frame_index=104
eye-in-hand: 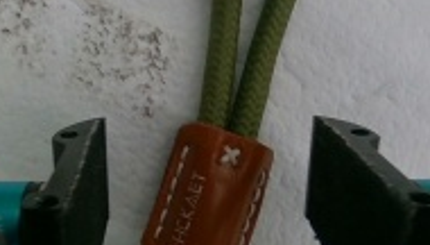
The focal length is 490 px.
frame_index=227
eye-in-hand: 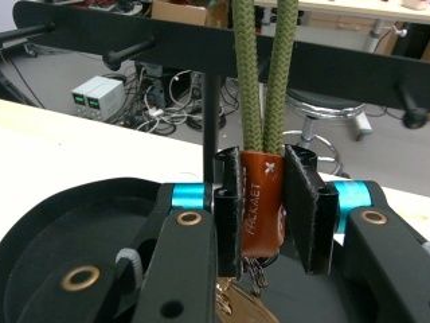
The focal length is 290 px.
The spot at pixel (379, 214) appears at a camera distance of sixty-six millimetres.
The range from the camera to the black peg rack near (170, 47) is one hundred sixty millimetres.
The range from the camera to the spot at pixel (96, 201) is three hundred millimetres.
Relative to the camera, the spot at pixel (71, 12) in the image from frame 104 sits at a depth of one hundred fifteen millimetres.
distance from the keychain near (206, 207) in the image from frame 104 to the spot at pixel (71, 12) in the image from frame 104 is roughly fifty-six millimetres
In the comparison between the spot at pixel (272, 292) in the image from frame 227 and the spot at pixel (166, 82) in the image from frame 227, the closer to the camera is the spot at pixel (272, 292) in the image from frame 227.
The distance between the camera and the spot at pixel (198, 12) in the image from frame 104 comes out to one hundred twenty millimetres.
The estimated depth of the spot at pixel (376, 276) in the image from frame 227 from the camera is fifty-three millimetres.
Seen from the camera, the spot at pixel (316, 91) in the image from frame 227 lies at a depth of one hundred forty-nine millimetres.
